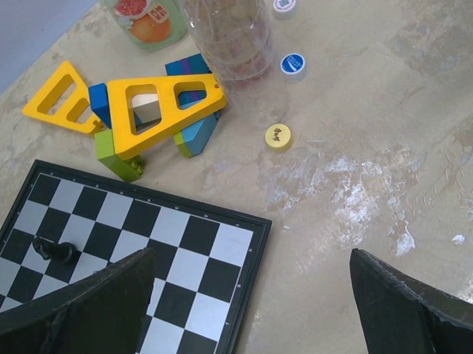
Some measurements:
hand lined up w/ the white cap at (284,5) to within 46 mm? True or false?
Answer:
True.
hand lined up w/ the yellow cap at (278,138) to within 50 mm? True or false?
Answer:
False.
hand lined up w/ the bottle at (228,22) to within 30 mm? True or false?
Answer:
False.
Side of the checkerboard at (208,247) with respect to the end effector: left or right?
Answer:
Left.
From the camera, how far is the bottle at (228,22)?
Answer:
236 mm.
